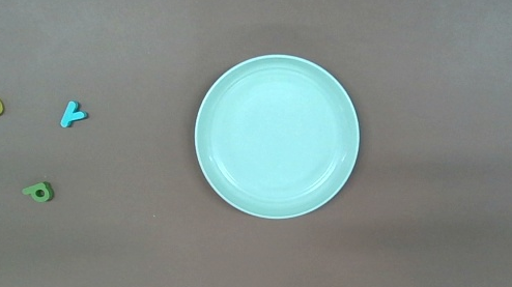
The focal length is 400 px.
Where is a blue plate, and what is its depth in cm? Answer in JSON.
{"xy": [278, 133], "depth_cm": 50.0}
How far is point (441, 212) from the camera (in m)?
0.537
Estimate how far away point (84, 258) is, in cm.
55.1
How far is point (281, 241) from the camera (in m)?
0.546
